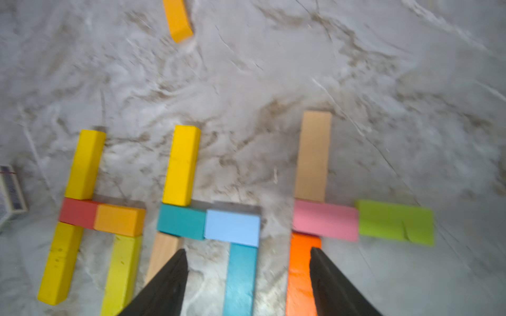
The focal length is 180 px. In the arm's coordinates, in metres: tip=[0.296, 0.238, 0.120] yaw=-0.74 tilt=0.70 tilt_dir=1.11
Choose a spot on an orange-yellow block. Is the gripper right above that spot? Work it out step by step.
Orange-yellow block: pixel (116, 220)
Where the gripper would land: (271, 227)
Offset right in the image ≈ -0.188 m
Offset up in the image ≈ 0.001 m
Image right, in the arm's axes = (cos(yaw), sin(yaw)) = (cos(-0.74), sin(-0.74)) = (0.738, -0.674)
Image up, in the arm's axes = (-sin(yaw), cos(yaw)) = (0.674, 0.738)
Move = offset right × image right + offset up × image up = -0.188 × (0.738, -0.674) + 0.001 × (0.674, 0.738) = (-0.138, 0.127) m
Goal = tip + move = (0.296, 0.238) + (-0.138, 0.127) = (0.158, 0.365) m
Distance to move = √((-0.138)² + 0.127²) = 0.188 m
Lined up (within 0.02 m)? 0.188 ≥ 0.02, so no
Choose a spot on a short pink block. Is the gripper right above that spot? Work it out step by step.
Short pink block: pixel (331, 221)
Where the gripper would land: (271, 227)
Offset right in the image ≈ 0.059 m
Offset up in the image ≈ 0.009 m
Image right, in the arm's axes = (cos(yaw), sin(yaw)) = (cos(-0.74), sin(-0.74)) = (0.738, -0.674)
Image up, in the arm's axes = (-sin(yaw), cos(yaw)) = (0.674, 0.738)
Move = offset right × image right + offset up × image up = 0.059 × (0.738, -0.674) + 0.009 × (0.674, 0.738) = (0.050, -0.033) m
Goal = tip + move = (0.296, 0.238) + (0.050, -0.033) = (0.346, 0.205) m
Distance to move = √(0.050² + (-0.033)²) = 0.060 m
Lined up (within 0.02 m)? 0.060 ≥ 0.02, so no
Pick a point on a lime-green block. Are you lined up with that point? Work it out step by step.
Lime-green block: pixel (404, 223)
Where the gripper would land: (271, 227)
Offset right in the image ≈ 0.122 m
Offset up in the image ≈ 0.010 m
Image right, in the arm's axes = (cos(yaw), sin(yaw)) = (cos(-0.74), sin(-0.74)) = (0.738, -0.674)
Image up, in the arm's axes = (-sin(yaw), cos(yaw)) = (0.674, 0.738)
Move = offset right × image right + offset up × image up = 0.122 × (0.738, -0.674) + 0.010 × (0.674, 0.738) = (0.097, -0.075) m
Goal = tip + move = (0.296, 0.238) + (0.097, -0.075) = (0.393, 0.163) m
Distance to move = √(0.097² + (-0.075)²) = 0.123 m
Lined up (within 0.02 m)? 0.123 ≥ 0.02, so no
